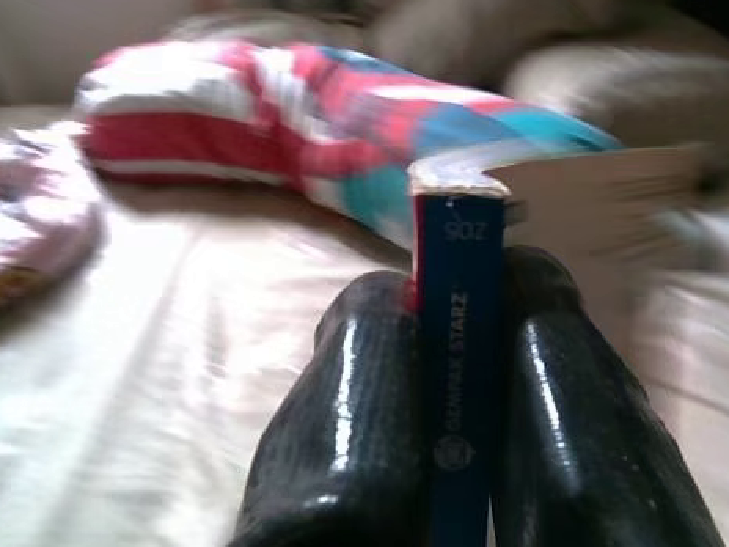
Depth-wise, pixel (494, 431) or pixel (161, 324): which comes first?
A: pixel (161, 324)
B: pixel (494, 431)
B
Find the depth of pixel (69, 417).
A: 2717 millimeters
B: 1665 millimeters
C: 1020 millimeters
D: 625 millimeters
D
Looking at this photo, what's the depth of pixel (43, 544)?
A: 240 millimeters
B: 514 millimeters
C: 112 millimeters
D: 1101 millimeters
B
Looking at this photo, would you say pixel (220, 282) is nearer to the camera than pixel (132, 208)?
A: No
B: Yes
B
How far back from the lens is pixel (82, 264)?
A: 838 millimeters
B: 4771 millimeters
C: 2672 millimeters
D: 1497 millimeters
A
